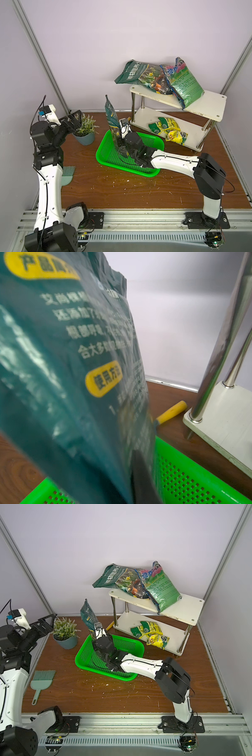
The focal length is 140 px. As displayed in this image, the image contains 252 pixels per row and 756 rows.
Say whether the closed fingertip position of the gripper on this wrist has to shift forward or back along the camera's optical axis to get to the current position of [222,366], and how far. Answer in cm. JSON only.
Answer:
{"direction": "forward", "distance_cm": 12.6}

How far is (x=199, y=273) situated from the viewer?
1.048ft

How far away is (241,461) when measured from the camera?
26.0 cm

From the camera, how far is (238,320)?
188 mm

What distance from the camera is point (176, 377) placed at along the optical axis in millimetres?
470

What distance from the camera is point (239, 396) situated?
374 millimetres

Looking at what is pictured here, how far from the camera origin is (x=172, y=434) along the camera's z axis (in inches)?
14.11

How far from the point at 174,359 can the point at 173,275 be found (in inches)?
8.02

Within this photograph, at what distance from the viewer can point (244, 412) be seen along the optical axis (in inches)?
13.28

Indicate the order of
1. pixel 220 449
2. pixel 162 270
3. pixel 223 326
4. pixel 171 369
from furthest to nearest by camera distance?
pixel 171 369 > pixel 162 270 > pixel 220 449 > pixel 223 326

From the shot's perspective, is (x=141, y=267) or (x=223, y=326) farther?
(x=141, y=267)

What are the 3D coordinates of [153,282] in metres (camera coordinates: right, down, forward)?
(0.069, -0.228, 0.365)

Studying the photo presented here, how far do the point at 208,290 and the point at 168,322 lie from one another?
10.6cm

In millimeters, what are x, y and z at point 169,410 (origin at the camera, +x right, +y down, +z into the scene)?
(118, 83, 393)

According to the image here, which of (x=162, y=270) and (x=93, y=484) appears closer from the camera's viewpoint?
(x=93, y=484)

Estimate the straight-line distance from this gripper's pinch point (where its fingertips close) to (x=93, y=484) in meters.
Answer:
0.041

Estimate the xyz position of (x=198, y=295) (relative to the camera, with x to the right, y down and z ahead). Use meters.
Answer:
(0.168, -0.180, 0.339)

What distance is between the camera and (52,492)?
0.666 feet

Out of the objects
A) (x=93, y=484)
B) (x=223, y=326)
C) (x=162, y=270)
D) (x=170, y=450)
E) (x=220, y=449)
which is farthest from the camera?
(x=162, y=270)

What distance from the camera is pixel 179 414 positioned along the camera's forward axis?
0.400 meters

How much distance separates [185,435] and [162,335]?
0.261 m

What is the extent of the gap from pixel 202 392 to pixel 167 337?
0.208m

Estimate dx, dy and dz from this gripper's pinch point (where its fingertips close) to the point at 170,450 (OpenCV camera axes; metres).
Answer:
(0.074, 0.058, 0.137)

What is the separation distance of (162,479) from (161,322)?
1.289 ft

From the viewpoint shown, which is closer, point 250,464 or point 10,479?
point 250,464

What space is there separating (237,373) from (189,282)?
0.243 meters

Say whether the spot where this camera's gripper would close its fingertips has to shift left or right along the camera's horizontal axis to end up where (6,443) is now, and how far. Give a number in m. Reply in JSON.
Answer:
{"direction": "left", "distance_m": 0.329}
